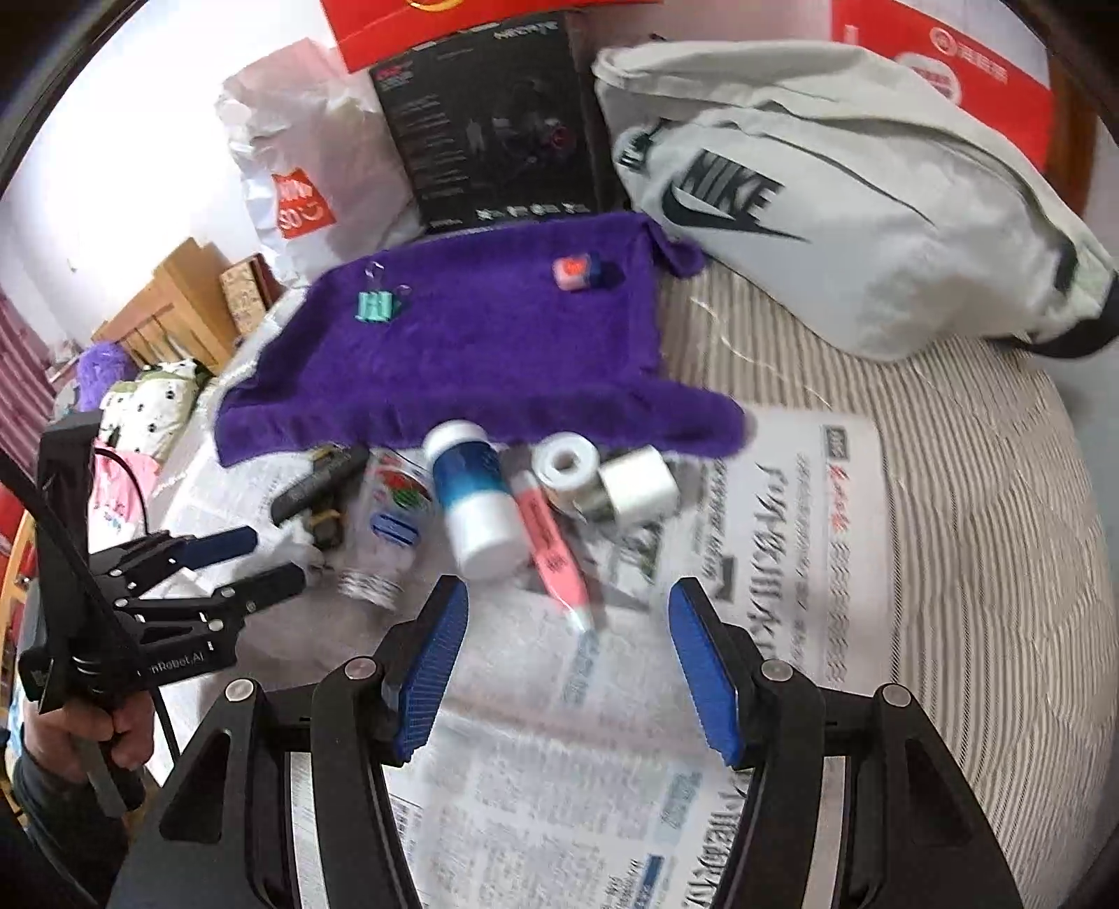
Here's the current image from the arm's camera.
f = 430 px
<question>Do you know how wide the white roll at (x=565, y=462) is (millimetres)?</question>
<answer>29 millimetres</answer>
